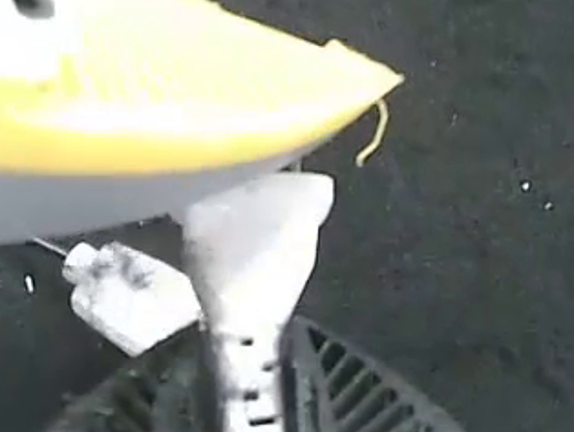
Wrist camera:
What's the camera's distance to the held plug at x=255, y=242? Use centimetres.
About 12.7 centimetres

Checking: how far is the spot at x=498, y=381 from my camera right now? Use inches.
About 8.9 inches

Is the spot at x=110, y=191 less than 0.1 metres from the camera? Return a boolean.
True

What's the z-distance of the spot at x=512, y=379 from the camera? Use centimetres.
About 22.8 centimetres

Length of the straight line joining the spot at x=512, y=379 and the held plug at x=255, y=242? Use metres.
About 0.129 metres

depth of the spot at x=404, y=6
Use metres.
About 0.249 metres

